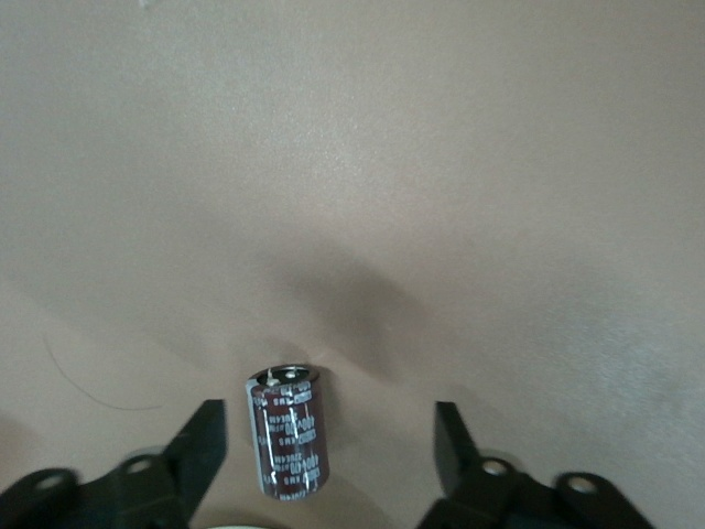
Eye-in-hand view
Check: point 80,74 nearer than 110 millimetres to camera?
no

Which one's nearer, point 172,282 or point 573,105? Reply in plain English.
Point 573,105, by the look of it.

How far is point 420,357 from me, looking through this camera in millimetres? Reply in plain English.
Point 420,357 sits about 182 millimetres away.

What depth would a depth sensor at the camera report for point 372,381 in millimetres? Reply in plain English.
Approximately 186 millimetres.

